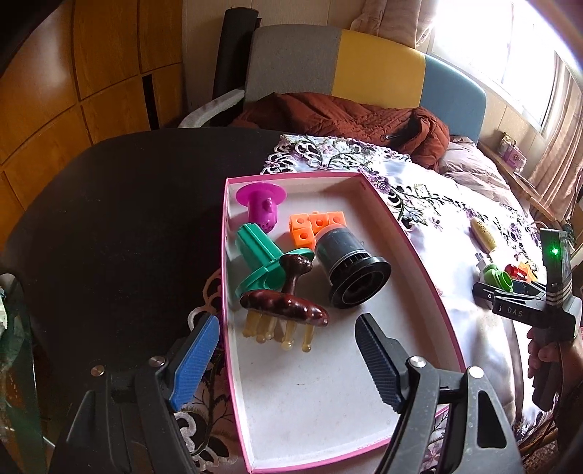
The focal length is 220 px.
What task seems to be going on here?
Small objects seem to be getting sorted or moved with hand-held grippers.
What is the depth value of pixel (212, 327)? Report lengths in mm.
105
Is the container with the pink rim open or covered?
Open
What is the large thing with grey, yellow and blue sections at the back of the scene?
A padded headboard
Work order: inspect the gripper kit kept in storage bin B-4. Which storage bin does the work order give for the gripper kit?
The work order gives storage bin B-4.
Distance of pixel (213, 144) from the lens? Report lengths in mm.
383
Give the depth of the pink-rimmed box at pixel (398, 261) relative to the camera. Report lengths in mm.
229
